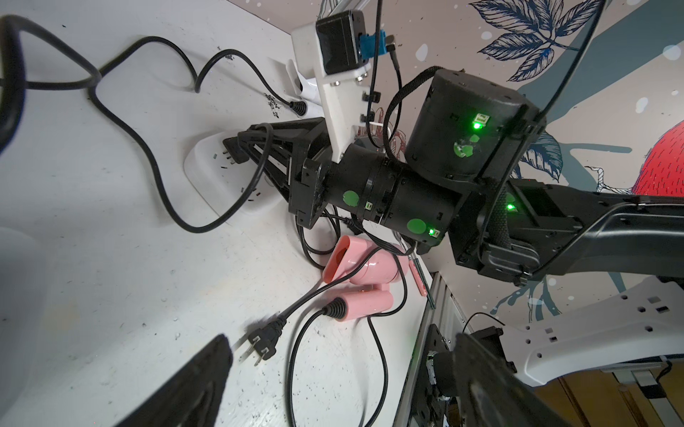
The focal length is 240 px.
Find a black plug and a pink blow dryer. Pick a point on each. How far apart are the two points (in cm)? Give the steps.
Black plug: at (264, 337), depth ≈ 22.4 cm
Pink blow dryer: at (378, 272), depth ≈ 35.3 cm
Offset in the image plane ≈ 12.9 cm
Depth offset = 35.3 - 22.4 = 12.9 cm
Straight-line distance = √(offset in the image plane² + depth offset²) = √(12.9² + 12.9²) = 18.2 cm
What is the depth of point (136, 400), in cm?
16.0
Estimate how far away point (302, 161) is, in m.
0.188
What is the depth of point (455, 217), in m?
0.206
